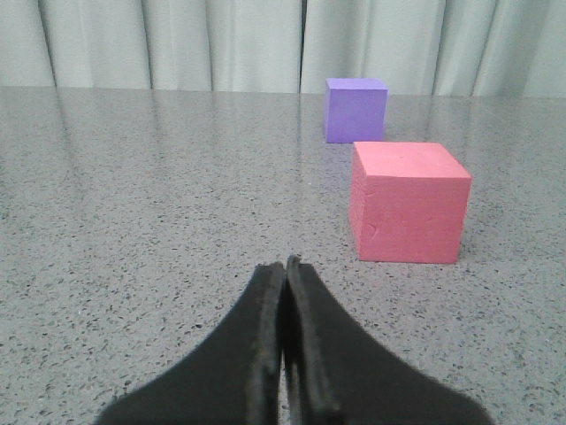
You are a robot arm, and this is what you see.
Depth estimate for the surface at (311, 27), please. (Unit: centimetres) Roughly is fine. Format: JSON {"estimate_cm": 64}
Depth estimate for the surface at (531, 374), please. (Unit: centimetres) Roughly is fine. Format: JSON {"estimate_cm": 20}
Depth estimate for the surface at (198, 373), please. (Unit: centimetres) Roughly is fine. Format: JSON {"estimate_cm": 7}
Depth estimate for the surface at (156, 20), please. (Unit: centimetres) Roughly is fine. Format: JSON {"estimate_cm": 64}
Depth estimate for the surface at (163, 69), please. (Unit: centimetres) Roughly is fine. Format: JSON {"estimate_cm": 67}
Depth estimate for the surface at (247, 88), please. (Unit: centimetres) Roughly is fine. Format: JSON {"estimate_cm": 69}
